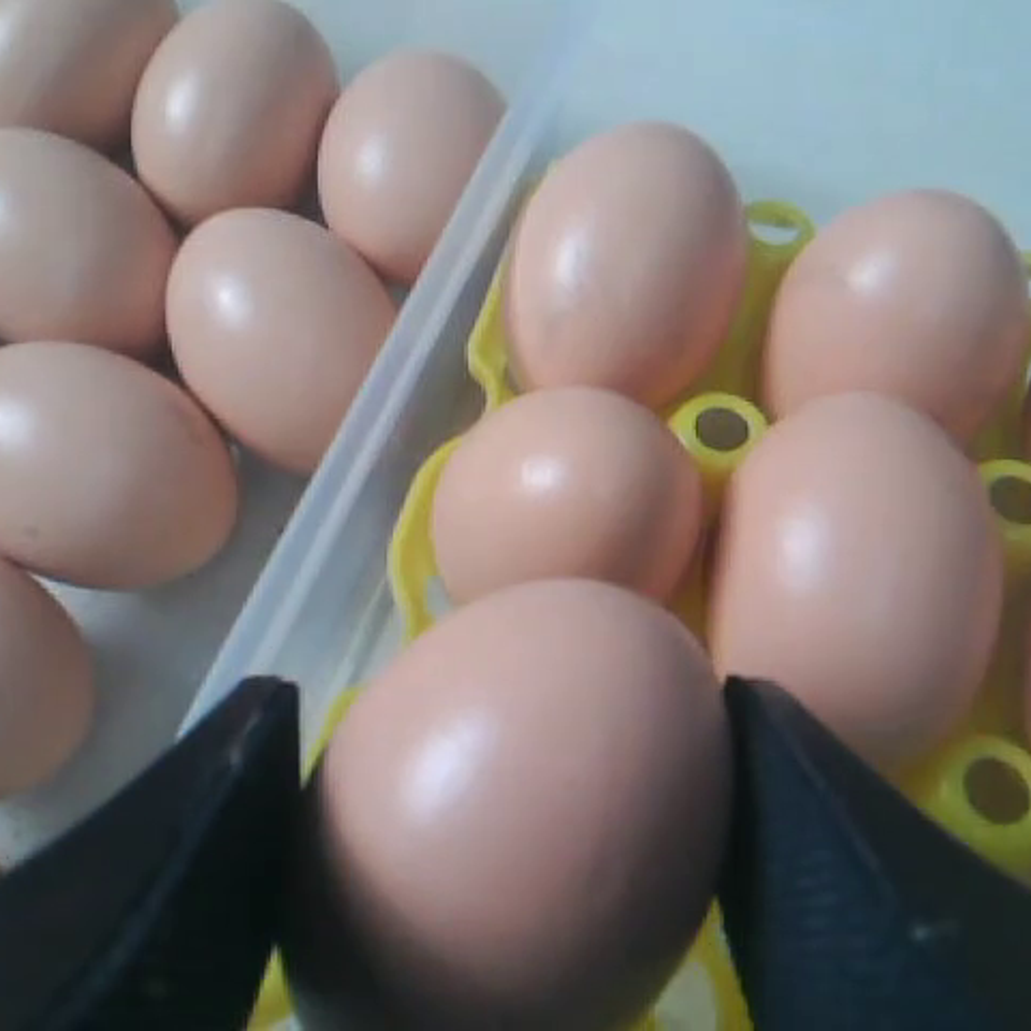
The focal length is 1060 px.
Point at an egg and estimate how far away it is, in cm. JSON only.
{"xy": [518, 795], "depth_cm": 9.4}
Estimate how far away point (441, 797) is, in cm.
9.5
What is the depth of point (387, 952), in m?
0.094
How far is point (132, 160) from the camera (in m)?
0.240
